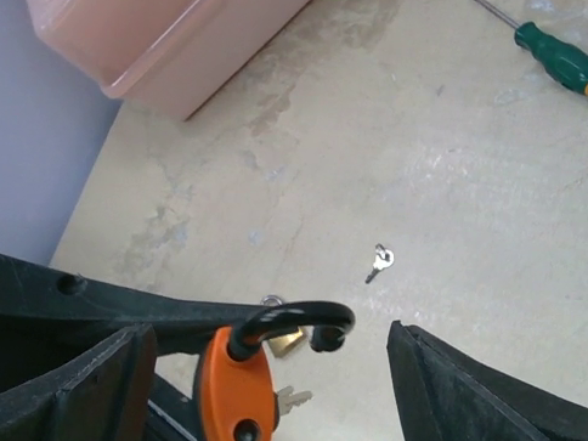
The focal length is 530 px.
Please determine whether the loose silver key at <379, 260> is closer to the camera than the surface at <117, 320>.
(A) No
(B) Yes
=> A
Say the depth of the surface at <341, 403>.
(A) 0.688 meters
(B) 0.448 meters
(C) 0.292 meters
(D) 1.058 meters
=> B
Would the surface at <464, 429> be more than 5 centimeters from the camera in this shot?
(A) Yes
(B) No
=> A
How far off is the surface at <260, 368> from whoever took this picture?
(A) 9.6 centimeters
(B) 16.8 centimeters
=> B
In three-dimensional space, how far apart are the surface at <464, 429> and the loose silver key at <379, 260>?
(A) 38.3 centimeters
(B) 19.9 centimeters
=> A
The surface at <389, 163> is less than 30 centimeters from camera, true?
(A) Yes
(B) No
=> B
